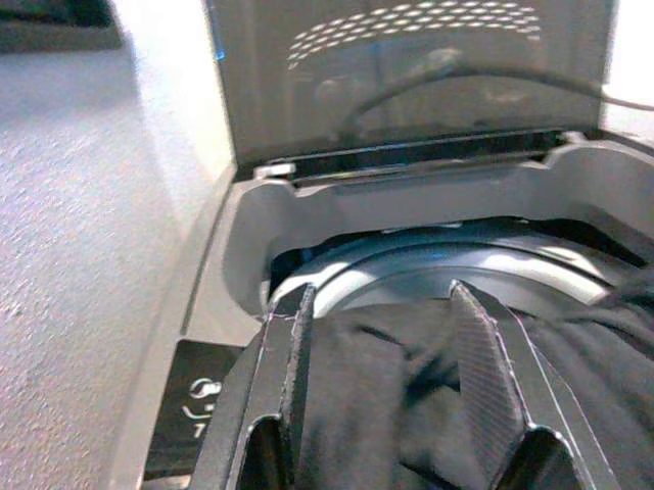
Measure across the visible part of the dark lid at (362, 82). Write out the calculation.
True size ≈ 40.6 cm
Edges: (223, 82), (601, 82)
Size in the image = 601 - 223 = 378 px
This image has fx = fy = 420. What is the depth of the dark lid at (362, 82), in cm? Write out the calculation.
Distance from the camera = focal length · true size / size in the image = 420 · 40.6 / 378 = 45.1 cm
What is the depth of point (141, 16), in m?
0.565
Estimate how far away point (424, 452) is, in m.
0.169
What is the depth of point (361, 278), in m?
0.528
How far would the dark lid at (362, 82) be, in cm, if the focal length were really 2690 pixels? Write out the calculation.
Distance from the camera = focal length · true size / size in the image = 2690 · 40.6 / 378 = 288.9 cm
